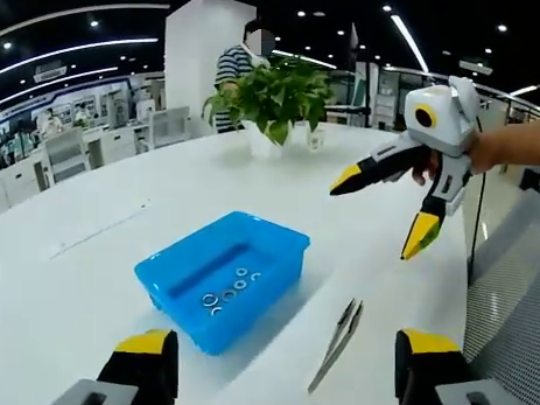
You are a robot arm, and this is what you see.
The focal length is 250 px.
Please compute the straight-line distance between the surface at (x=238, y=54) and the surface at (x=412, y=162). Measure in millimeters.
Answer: The segment joining the surface at (x=238, y=54) and the surface at (x=412, y=162) has a length of 1559 mm.
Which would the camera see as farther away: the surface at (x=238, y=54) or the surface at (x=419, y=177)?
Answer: Of the surface at (x=238, y=54) and the surface at (x=419, y=177), the one farther from the camera is the surface at (x=238, y=54).
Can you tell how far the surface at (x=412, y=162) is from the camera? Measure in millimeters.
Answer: From the lens, the surface at (x=412, y=162) is about 254 mm away.
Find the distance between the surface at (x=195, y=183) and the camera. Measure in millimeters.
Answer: The depth of the surface at (x=195, y=183) is 600 mm.
